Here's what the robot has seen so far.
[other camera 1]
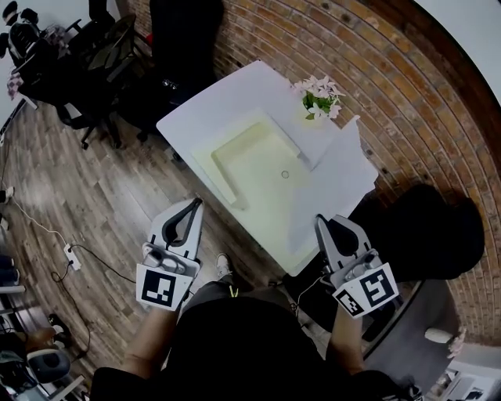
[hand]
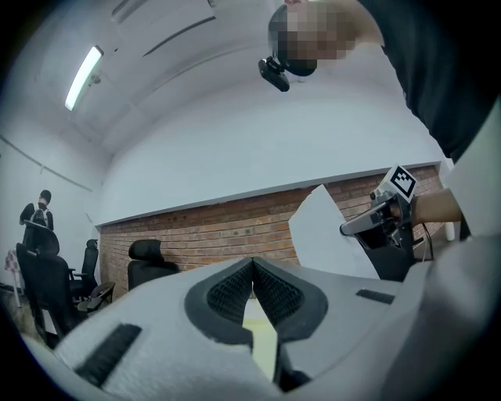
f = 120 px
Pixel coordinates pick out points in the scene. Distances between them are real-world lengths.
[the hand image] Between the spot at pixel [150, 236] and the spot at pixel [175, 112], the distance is 1847mm.
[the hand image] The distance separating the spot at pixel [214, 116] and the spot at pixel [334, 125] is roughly 1182mm.
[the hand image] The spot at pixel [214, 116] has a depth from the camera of 1103mm.
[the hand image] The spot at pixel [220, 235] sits 825mm from the camera.
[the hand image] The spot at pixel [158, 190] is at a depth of 927mm.
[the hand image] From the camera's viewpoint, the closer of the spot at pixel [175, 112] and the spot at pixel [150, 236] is the spot at pixel [150, 236].
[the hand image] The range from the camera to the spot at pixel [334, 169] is 657mm.
